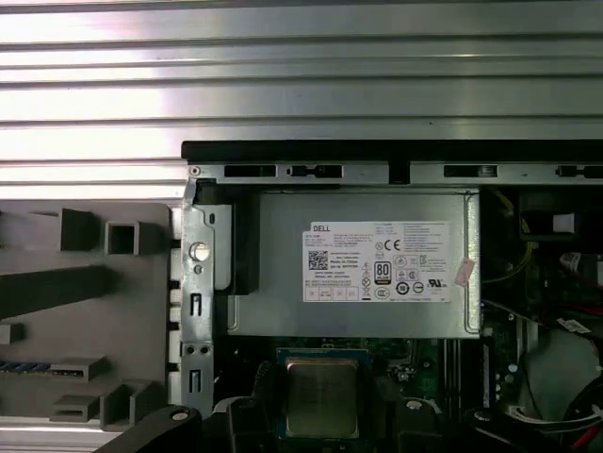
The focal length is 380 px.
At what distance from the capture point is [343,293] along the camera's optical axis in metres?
0.20

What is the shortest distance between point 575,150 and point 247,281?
0.18 meters

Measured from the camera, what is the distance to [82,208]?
0.37 metres

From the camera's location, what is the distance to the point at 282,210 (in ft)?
0.66

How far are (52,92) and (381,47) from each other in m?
0.33

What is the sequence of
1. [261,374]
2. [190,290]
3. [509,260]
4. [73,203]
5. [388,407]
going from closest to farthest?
[388,407] < [261,374] < [190,290] < [509,260] < [73,203]

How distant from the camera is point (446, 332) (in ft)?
0.64

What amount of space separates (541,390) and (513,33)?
0.34m

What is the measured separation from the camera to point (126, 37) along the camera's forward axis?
37.3 centimetres

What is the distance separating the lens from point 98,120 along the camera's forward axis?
1.223 feet

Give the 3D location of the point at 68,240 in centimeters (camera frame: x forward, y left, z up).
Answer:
(33.0, 20.7, -0.8)

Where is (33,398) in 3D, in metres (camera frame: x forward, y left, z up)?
(0.358, 0.259, -0.162)

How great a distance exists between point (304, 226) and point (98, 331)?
271 mm

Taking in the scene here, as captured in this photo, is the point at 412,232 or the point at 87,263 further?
the point at 87,263

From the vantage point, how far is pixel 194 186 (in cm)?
19.3

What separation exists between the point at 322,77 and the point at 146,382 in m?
0.34

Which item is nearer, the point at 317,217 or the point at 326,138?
the point at 317,217

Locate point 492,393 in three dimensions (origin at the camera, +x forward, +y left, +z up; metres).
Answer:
(0.306, -0.159, -0.134)

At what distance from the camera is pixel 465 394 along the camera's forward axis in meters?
0.33

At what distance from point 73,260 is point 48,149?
4.61 inches

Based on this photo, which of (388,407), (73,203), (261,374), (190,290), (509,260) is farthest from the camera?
(73,203)

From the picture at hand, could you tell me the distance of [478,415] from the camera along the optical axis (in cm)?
10.7

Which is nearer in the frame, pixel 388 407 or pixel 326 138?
pixel 388 407
